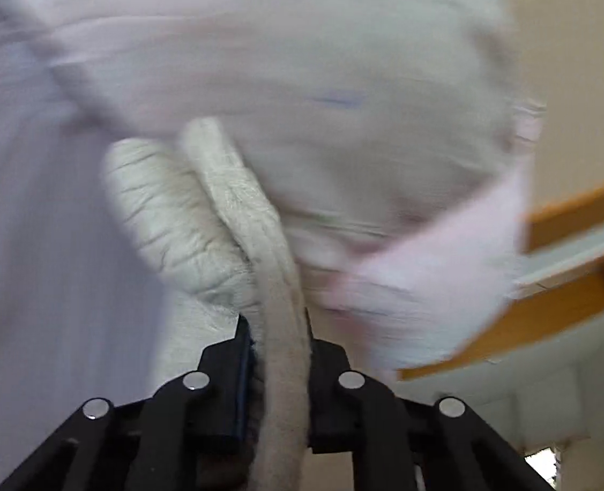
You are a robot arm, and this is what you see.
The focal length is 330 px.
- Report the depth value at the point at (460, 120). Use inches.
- It's about 8.6 inches away.
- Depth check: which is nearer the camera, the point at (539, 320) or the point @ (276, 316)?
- I'd say the point @ (276, 316).
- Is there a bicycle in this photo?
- No, there is no bicycle in view.
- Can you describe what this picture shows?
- A black two-jawed gripper holds a piece of cream-colored fabric, with blurry pale gray, lavender and pink cloth behind it and a tilted view of a room with orange-brown wood at the right.
